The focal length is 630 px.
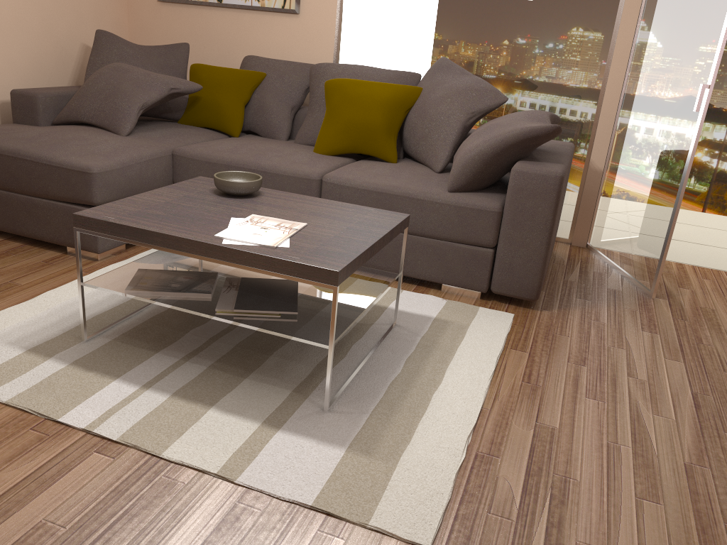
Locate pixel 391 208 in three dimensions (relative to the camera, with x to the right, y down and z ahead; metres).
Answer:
(0.15, -0.35, 3.44)

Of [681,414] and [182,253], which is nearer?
[182,253]

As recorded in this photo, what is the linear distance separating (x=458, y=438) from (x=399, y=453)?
0.24m

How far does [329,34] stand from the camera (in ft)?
15.6

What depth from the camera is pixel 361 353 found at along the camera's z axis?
274 cm

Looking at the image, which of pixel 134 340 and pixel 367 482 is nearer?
pixel 367 482

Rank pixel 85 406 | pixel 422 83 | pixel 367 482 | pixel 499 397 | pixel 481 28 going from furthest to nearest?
pixel 481 28 → pixel 422 83 → pixel 499 397 → pixel 85 406 → pixel 367 482

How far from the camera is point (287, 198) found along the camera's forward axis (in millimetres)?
2922

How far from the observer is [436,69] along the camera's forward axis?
4087mm

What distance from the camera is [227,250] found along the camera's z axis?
2.22 metres

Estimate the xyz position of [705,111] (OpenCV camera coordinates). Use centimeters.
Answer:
(181, -85, 334)

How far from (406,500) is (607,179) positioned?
320 cm

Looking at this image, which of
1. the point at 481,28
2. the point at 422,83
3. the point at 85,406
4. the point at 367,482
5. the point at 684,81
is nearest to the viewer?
the point at 367,482

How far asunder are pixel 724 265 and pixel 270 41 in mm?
3760

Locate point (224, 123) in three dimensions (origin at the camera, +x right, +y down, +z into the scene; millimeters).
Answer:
(-970, -1044, 4400)

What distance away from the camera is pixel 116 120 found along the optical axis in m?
3.89

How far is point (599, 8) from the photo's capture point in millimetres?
4123

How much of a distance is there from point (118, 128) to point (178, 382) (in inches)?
84.0

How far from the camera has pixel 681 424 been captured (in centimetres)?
245

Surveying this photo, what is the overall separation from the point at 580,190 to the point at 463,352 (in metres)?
2.21

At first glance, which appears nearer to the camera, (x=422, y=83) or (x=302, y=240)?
(x=302, y=240)

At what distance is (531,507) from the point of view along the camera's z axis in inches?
75.8

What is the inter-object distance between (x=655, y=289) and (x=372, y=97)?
6.76ft
